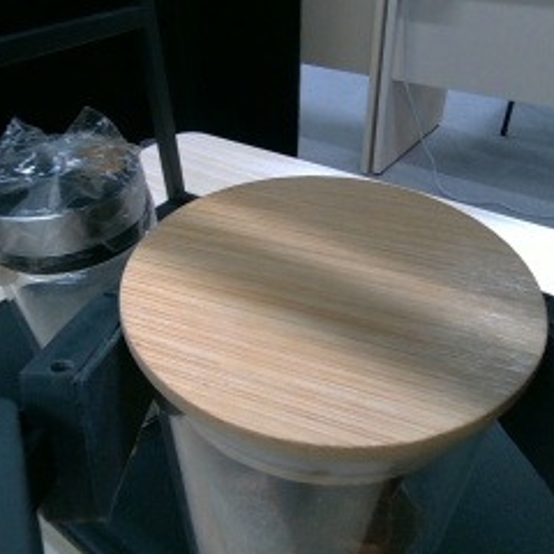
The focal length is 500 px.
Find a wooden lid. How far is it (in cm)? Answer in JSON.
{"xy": [335, 317], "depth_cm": 6.1}
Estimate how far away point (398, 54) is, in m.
1.509
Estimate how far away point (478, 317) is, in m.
0.062
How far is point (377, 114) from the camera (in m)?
1.608
